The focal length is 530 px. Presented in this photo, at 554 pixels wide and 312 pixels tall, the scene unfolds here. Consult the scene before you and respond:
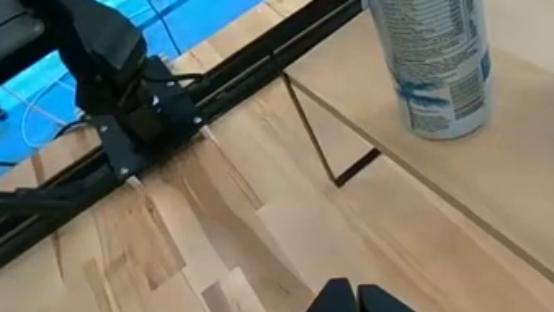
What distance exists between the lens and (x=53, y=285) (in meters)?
0.602

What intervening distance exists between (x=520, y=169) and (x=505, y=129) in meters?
0.032

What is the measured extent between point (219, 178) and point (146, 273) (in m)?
0.133

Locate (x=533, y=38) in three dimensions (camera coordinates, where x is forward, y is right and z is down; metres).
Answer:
(0.351, 0.172, -0.078)

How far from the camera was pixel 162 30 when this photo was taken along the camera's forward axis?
2.788 m

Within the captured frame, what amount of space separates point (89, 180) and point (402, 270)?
417 mm

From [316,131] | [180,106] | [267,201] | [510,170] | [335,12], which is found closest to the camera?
[510,170]

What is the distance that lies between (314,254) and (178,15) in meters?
2.563

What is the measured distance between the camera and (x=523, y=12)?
0.372 meters

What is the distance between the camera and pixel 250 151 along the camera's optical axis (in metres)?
0.622

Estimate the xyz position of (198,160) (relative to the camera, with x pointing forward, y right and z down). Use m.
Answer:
(0.649, -0.093, 0.007)

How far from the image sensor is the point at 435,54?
0.909 ft

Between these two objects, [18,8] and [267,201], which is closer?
[267,201]

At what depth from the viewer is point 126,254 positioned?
0.589 m

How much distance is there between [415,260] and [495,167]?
0.169m

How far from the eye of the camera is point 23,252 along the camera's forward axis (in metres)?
0.665

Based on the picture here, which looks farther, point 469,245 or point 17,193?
point 17,193

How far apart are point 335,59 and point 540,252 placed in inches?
8.88

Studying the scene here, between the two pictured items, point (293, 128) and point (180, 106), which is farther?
point (180, 106)

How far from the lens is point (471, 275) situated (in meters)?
0.412

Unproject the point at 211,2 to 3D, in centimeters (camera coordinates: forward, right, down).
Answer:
(281.8, -32.4, -77.3)

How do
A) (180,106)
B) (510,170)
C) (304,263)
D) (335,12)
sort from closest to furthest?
(510,170), (304,263), (180,106), (335,12)

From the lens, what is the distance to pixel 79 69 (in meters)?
0.584
